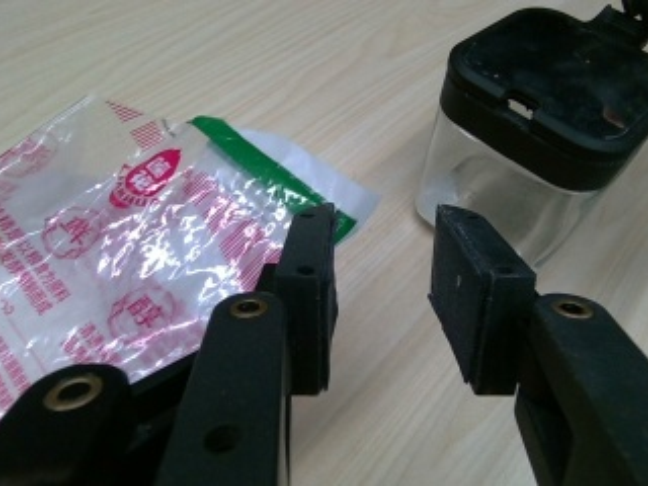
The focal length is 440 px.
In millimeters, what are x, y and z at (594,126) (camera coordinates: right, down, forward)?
(88, -38, 136)

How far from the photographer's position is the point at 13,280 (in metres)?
0.148

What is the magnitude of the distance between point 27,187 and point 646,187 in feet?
0.988

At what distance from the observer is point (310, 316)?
0.078 meters

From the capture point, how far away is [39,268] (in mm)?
151

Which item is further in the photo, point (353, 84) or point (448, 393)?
point (353, 84)

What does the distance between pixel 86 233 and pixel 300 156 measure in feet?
0.258

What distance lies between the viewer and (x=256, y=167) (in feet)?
0.521

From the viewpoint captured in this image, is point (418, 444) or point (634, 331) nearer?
point (418, 444)

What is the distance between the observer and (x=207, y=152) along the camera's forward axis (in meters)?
0.164

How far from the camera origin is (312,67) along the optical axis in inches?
11.84

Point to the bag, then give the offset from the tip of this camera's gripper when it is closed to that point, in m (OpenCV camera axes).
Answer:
[79,254], offset (-0.100, 0.002, 0.043)

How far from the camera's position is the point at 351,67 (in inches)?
11.89

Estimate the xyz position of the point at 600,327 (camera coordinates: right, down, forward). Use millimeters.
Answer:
(43, 13, 66)

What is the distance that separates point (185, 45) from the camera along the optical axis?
0.312 metres

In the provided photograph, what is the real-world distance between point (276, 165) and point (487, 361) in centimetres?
10.5

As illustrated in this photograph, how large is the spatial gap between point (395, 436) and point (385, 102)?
20.1cm

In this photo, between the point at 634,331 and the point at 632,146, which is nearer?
the point at 632,146
